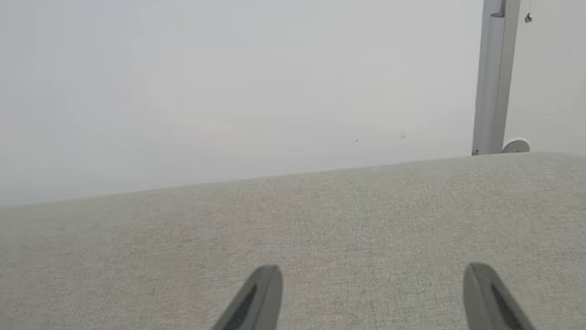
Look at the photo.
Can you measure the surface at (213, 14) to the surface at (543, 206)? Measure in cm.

41.7 cm

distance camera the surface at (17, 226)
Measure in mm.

468 mm

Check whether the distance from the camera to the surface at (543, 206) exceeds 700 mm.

no

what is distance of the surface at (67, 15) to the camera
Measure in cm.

55.8 cm

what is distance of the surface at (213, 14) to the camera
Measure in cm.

55.8 cm

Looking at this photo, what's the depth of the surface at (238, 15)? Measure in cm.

55.9 cm

